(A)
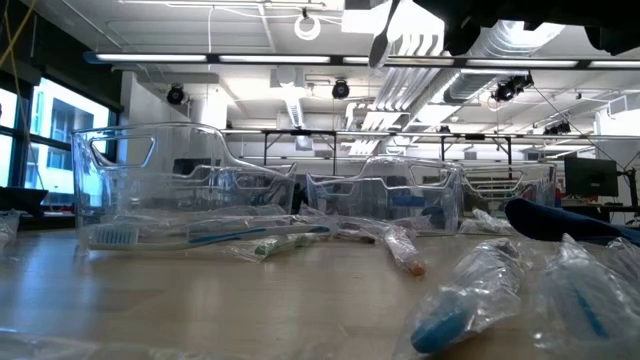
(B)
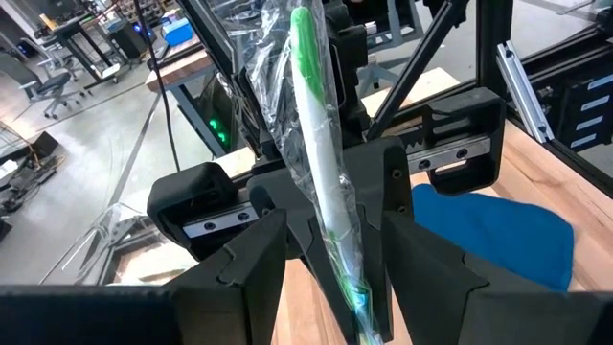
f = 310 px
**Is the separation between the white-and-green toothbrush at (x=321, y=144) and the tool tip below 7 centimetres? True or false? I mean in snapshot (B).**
true

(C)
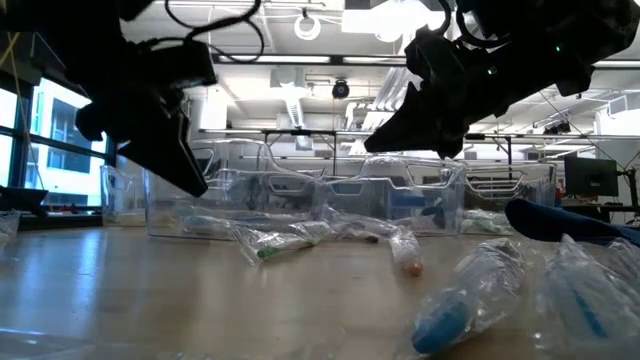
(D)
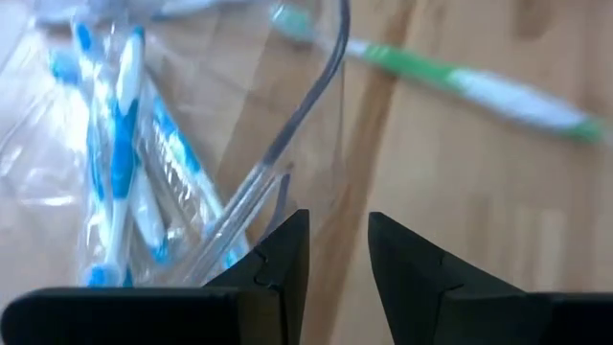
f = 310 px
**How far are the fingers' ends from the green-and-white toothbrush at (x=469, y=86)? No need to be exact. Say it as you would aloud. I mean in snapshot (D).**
eleven centimetres

